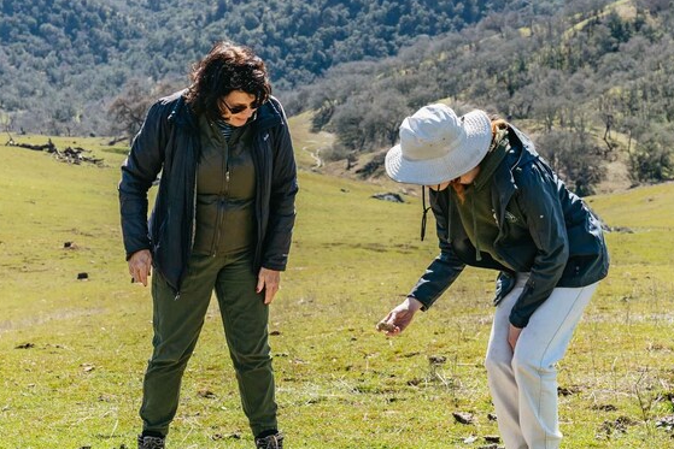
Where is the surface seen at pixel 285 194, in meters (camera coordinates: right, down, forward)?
(-0.45, -0.26, 7.89)

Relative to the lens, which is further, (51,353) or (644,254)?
(644,254)

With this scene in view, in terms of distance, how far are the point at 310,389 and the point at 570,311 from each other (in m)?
7.42

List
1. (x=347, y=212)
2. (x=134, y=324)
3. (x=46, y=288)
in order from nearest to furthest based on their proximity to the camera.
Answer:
(x=134, y=324), (x=46, y=288), (x=347, y=212)

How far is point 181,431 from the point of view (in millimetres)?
10793

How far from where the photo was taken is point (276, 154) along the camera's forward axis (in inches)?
306

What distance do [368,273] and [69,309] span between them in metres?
13.7

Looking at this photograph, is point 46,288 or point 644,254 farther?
point 644,254

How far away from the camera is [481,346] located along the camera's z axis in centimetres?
1615

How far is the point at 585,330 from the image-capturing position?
55.8 ft

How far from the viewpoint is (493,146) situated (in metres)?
6.51

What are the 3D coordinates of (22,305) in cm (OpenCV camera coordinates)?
(-1103, 283, 3205)

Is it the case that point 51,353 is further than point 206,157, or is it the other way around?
point 51,353

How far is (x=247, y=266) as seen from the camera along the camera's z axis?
780cm

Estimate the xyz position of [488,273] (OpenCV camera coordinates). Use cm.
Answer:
(594, 194, 3592)

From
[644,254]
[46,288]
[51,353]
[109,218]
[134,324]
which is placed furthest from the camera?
[109,218]

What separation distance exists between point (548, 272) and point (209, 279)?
2.83 meters

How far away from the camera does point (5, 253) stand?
44.2 m

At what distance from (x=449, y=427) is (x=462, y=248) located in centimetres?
372

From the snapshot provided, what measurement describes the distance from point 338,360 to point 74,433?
603cm

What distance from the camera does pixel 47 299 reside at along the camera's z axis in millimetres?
33086

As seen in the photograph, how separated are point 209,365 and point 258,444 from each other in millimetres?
8103

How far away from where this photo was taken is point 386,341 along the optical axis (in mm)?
17900
